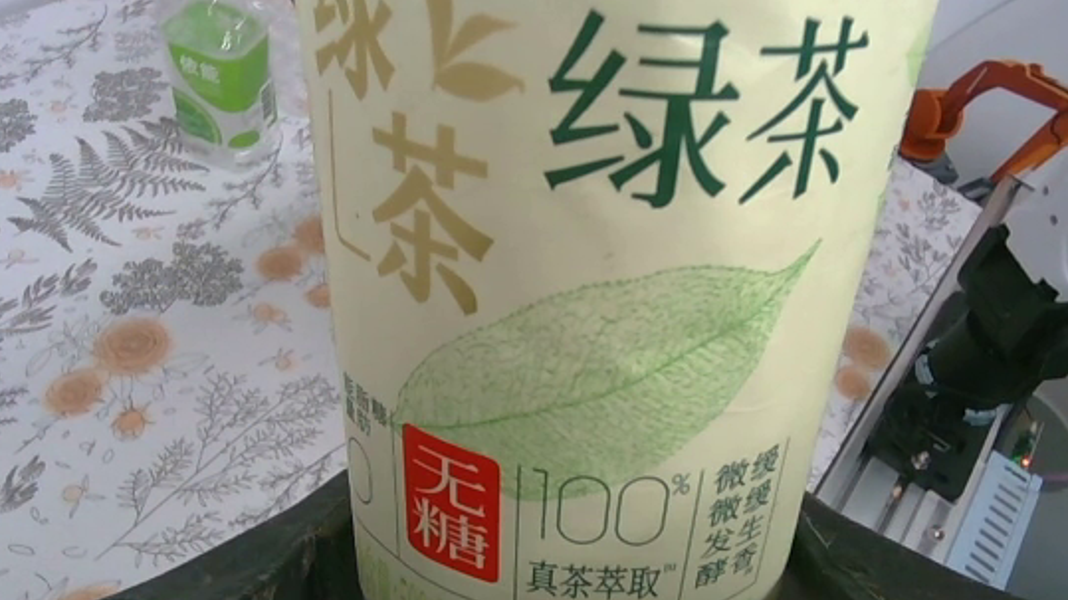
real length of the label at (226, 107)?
It comes to about 9.9 centimeters.

